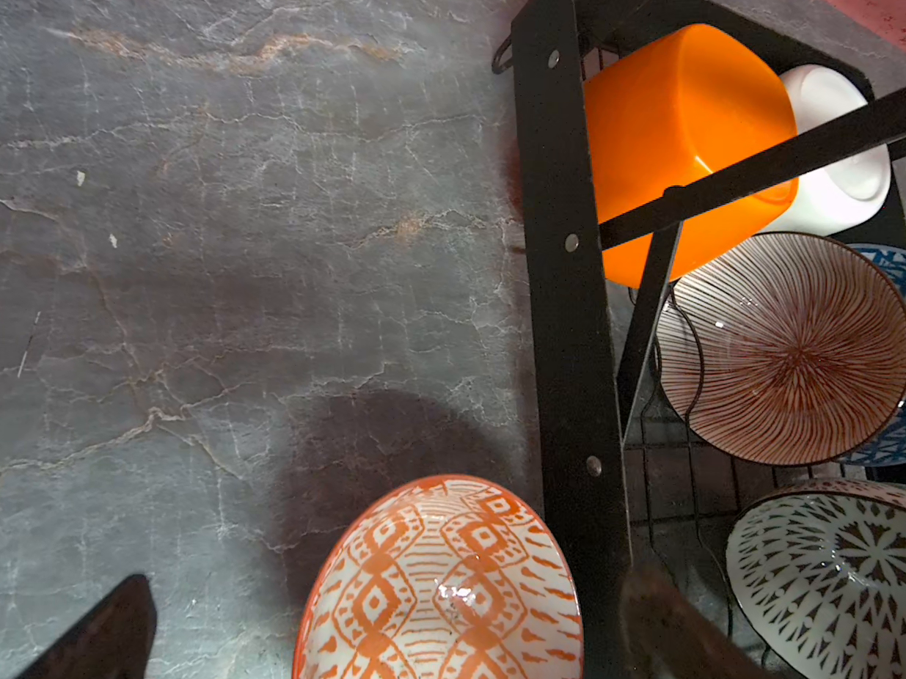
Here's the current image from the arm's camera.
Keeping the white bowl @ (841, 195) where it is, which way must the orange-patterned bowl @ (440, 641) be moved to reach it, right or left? right
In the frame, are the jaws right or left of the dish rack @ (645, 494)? left
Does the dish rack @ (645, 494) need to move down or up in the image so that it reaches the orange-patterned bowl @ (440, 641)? down
